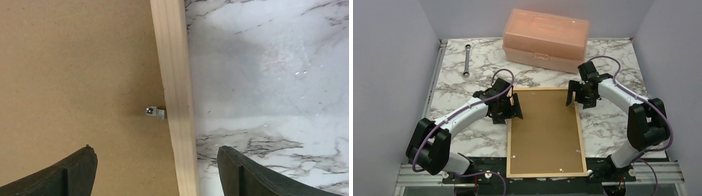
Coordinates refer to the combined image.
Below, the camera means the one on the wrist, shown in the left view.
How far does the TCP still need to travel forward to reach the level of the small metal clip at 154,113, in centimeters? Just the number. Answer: 3.7
